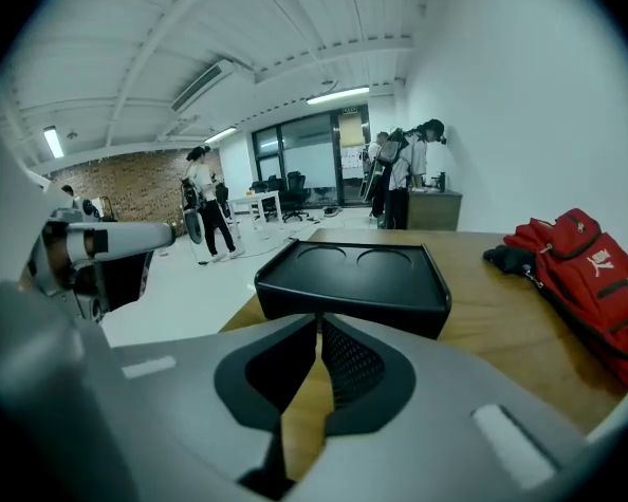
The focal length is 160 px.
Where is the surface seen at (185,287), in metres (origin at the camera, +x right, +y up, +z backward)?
(-1.507, -0.456, -1.597)

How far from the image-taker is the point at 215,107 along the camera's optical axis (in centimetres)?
219.8

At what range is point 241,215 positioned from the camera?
4.653m

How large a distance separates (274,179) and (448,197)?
3.808 meters

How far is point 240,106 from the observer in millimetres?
2502

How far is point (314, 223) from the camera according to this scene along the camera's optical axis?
2991 mm

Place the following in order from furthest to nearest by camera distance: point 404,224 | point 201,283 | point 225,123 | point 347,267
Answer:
point 225,123 > point 201,283 > point 404,224 > point 347,267

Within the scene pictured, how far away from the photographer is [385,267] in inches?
8.39

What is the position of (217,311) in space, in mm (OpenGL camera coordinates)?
(-845, -537, -1259)

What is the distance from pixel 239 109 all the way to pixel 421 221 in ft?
13.628

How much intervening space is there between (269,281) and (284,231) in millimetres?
2611

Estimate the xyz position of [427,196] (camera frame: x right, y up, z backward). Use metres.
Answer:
(0.926, 0.436, -1.086)

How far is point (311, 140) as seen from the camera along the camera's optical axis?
3477mm

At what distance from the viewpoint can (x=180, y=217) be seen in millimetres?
3665

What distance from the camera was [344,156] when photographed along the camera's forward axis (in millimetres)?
3398

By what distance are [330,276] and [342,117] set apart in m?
4.196

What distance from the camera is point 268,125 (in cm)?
353.0

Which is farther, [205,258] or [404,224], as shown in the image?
[205,258]

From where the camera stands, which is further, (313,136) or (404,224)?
(313,136)

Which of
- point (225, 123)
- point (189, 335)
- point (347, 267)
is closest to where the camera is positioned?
point (347, 267)

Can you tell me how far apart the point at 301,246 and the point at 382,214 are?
2.548 meters

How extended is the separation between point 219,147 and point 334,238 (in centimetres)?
577.8

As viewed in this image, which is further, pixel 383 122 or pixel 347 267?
pixel 383 122
